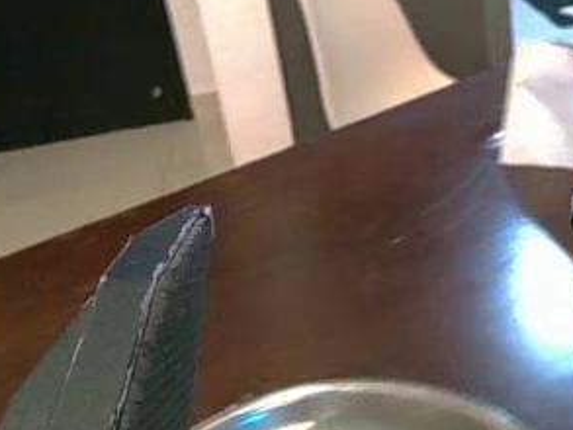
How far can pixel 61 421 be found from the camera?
2.91 inches

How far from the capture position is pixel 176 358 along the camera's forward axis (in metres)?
0.092

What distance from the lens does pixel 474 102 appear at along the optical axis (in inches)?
29.44

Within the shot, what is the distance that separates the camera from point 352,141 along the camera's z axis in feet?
2.392

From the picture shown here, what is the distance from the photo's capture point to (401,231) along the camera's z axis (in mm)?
567

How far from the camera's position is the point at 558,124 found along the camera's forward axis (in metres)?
0.595

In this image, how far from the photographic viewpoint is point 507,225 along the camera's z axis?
54.4 cm

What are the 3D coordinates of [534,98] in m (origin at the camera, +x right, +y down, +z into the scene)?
(0.191, -0.090, 0.603)

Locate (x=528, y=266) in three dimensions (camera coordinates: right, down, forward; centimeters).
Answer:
(15.1, 3.1, 49.7)

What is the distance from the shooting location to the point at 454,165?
0.643 m

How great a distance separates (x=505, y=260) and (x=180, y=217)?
0.432m

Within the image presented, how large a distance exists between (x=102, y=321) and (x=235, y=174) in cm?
63.8

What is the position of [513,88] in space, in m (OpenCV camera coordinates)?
(0.177, -0.099, 0.611)

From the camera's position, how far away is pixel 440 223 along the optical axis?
566 millimetres
